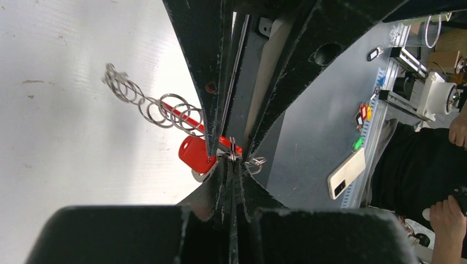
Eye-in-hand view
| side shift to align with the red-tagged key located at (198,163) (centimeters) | left: 2.3 |
